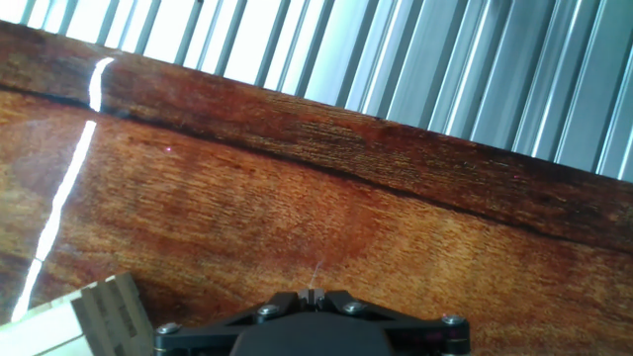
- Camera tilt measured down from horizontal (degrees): 86°
